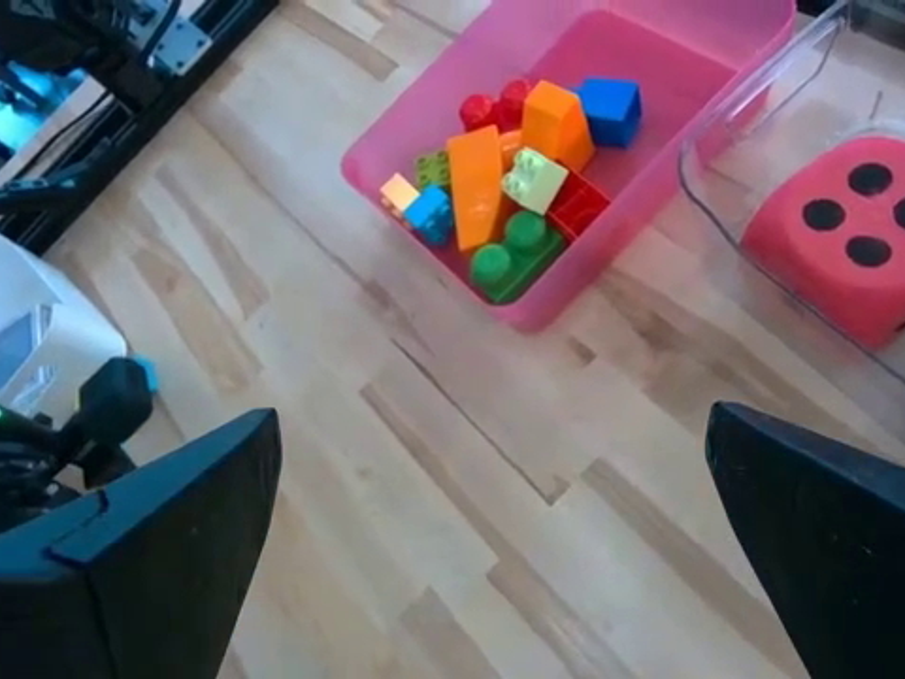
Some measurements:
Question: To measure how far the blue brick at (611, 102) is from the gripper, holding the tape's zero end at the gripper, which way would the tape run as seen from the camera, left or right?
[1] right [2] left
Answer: 1

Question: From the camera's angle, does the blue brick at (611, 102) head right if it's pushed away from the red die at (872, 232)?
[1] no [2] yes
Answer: 1

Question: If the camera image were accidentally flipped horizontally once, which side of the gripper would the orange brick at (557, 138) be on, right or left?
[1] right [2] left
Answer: 2

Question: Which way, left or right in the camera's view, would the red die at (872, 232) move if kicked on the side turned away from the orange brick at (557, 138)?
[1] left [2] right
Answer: 1

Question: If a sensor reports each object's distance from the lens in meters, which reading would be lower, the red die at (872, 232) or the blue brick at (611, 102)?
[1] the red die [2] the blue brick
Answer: 1

